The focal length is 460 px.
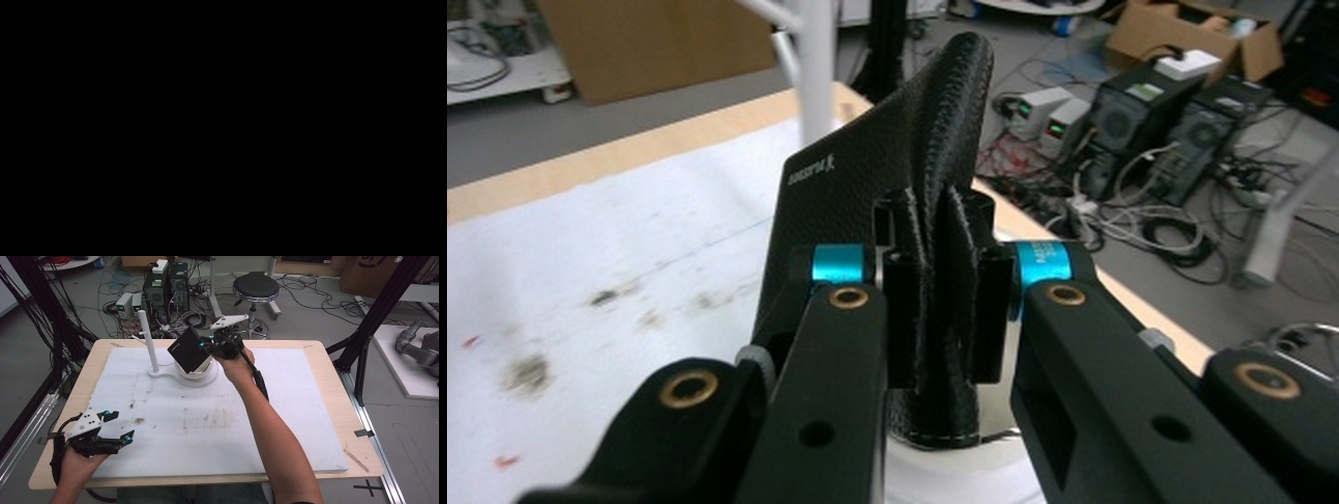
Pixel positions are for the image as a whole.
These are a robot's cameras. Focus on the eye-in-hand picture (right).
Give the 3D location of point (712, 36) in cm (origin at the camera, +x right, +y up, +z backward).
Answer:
(-69.5, 83.4, -176.4)

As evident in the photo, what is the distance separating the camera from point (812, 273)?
90mm

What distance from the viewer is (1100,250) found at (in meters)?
1.374

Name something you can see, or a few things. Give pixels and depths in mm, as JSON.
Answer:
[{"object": "wallet", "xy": [910, 200], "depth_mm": 111}]

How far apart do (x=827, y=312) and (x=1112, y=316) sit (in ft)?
0.144

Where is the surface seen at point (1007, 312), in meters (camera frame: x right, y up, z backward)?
(0.023, -0.012, -0.090)

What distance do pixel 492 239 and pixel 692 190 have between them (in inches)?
6.10

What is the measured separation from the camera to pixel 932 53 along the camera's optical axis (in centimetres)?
225.4

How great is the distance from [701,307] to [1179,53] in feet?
5.540

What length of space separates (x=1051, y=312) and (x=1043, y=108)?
1734 millimetres

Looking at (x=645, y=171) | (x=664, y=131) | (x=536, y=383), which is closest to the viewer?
(x=536, y=383)

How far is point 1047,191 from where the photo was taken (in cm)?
151.6

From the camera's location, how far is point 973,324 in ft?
0.302

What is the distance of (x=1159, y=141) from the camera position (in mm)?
1445

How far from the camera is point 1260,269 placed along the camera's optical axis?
127.9cm

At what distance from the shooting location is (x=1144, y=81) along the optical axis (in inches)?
53.61

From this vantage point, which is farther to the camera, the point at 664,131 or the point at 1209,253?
the point at 1209,253

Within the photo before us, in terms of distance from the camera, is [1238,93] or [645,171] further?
[1238,93]
